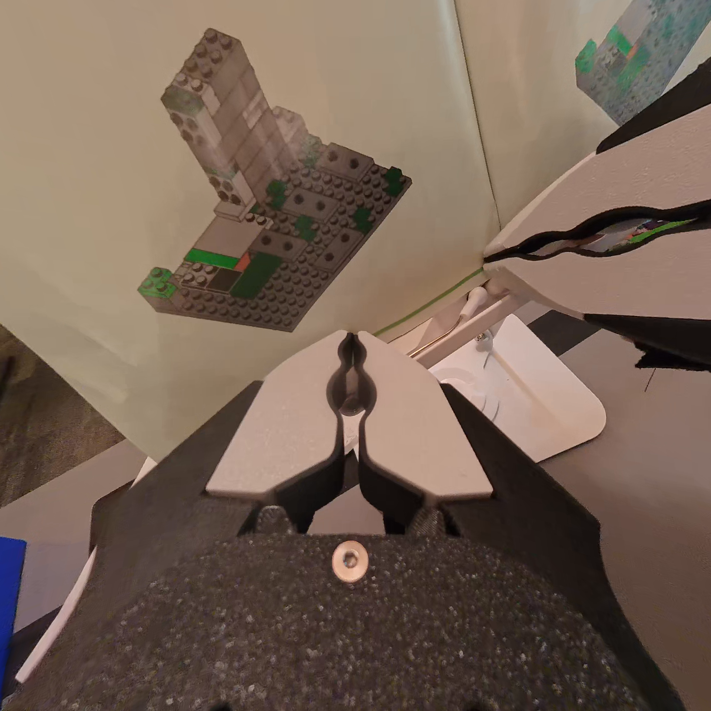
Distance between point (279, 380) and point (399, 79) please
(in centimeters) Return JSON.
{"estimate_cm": 11.1}
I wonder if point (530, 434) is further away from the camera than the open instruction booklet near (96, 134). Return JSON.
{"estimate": true}
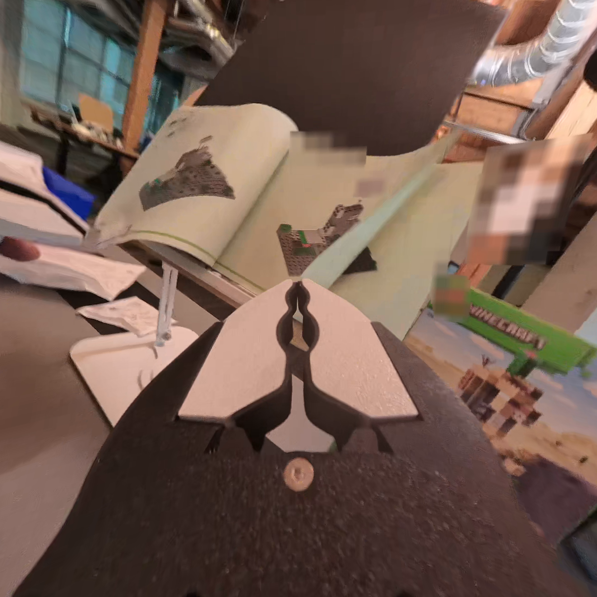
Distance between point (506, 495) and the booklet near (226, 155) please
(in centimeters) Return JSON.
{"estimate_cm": 27.0}
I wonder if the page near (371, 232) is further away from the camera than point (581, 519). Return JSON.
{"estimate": false}
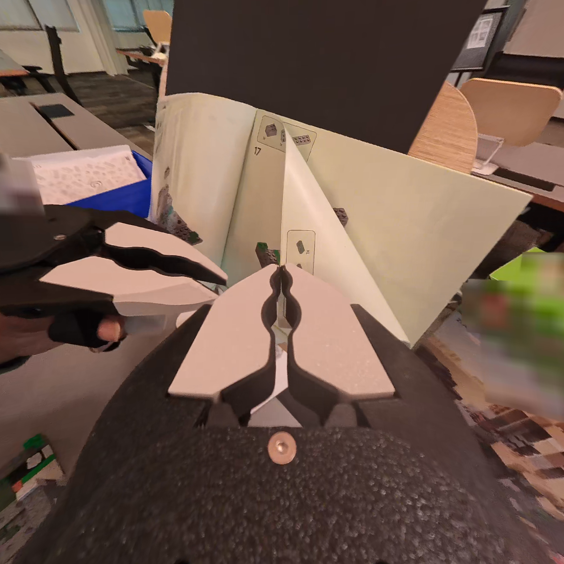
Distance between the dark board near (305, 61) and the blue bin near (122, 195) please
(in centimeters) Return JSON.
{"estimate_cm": 58.2}
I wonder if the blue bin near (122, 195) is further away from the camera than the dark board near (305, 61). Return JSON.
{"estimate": true}
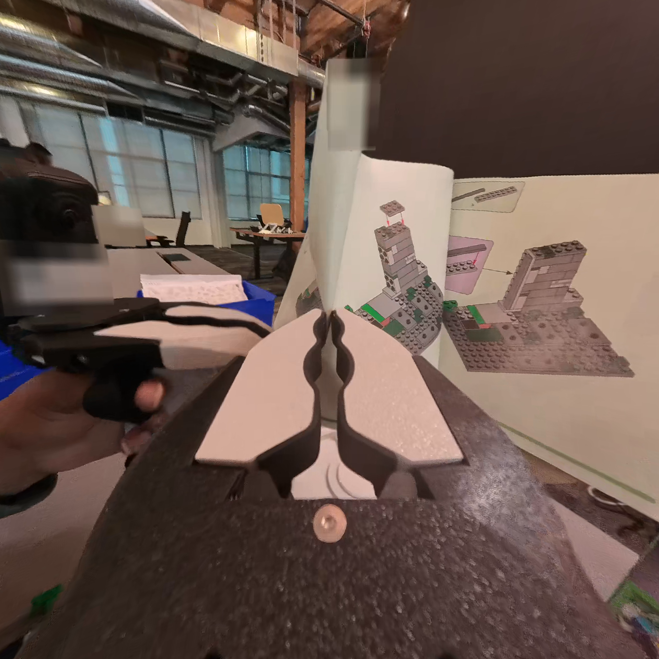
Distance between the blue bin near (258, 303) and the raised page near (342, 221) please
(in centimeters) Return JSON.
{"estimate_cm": 59.5}
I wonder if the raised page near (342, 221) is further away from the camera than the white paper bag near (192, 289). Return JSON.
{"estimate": false}
